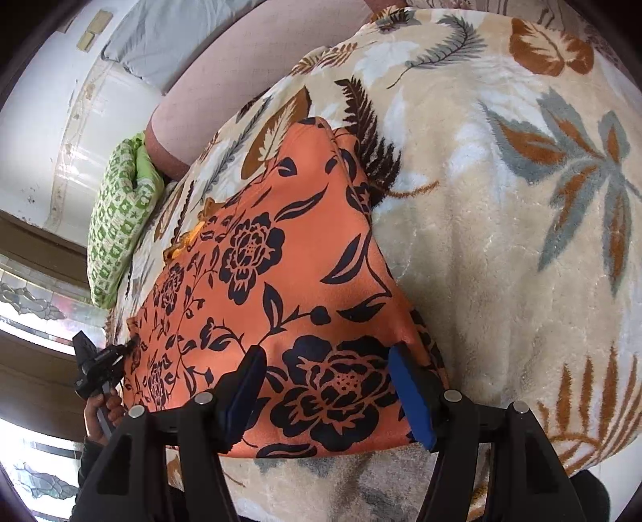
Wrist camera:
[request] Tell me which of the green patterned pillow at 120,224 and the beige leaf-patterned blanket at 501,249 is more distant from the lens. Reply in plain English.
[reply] I'd go with the green patterned pillow.
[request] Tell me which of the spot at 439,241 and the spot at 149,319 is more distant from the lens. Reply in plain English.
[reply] I'd go with the spot at 149,319.
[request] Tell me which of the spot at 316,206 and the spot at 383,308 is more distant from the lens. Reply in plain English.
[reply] I'd go with the spot at 316,206.
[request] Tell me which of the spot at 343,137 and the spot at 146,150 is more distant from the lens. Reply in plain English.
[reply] I'd go with the spot at 146,150.
